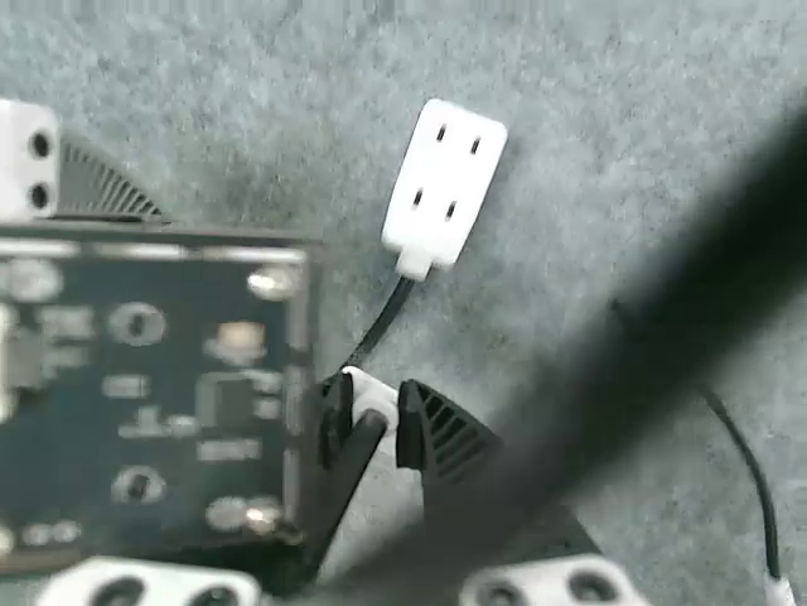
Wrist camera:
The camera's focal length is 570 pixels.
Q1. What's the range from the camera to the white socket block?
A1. 19.0 cm.

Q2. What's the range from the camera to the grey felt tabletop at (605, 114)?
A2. 21.1 cm.

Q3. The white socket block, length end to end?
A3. 5.9 cm.

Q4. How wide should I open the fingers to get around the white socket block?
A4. 3.0 cm.

